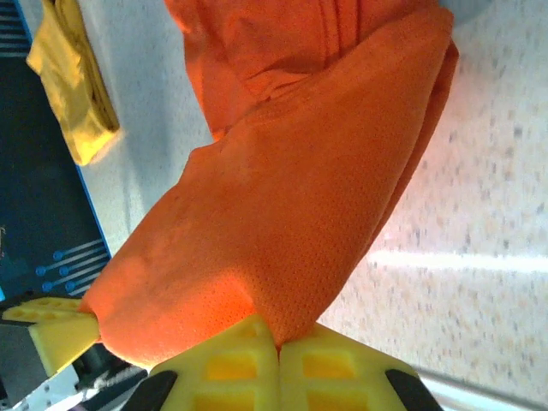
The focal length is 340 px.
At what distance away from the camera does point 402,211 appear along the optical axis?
0.209m

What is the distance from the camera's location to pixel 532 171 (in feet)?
0.511

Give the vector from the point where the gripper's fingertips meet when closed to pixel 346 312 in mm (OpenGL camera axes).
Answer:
(56, -50, -179)

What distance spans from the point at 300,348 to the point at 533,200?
15.1 cm

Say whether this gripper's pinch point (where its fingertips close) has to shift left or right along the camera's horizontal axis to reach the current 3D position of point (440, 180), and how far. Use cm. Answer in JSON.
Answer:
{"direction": "right", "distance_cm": 9.1}

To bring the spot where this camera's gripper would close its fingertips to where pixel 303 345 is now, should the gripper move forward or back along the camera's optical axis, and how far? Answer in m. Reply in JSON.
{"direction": "back", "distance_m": 0.021}

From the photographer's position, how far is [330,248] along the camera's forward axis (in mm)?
86

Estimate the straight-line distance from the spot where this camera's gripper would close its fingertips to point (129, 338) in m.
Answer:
0.122

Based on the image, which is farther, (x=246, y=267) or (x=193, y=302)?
(x=193, y=302)

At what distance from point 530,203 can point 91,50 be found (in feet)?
1.771

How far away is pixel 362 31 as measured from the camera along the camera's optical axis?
0.176 m

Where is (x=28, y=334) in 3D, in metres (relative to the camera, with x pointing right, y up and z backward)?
(-0.152, -0.077, -0.205)

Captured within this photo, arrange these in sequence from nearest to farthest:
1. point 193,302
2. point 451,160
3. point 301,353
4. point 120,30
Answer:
point 301,353
point 193,302
point 451,160
point 120,30

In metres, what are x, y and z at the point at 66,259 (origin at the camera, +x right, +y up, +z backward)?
(-0.465, -0.113, -0.740)

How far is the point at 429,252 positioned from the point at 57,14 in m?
0.546

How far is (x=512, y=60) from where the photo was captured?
148 mm

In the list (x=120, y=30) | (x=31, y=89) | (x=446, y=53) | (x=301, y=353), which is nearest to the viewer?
(x=301, y=353)

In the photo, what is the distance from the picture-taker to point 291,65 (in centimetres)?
20.8

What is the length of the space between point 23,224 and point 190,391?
814 millimetres

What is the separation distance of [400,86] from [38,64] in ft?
2.192

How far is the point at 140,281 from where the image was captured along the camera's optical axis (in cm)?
18.9

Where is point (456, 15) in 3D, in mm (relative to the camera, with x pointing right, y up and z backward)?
(87, 92, -158)

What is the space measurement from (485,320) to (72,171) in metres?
0.827

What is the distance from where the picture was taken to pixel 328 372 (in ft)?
0.236

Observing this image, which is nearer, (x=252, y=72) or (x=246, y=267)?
(x=246, y=267)

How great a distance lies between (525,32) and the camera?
0.143 meters

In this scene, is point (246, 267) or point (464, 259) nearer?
point (246, 267)
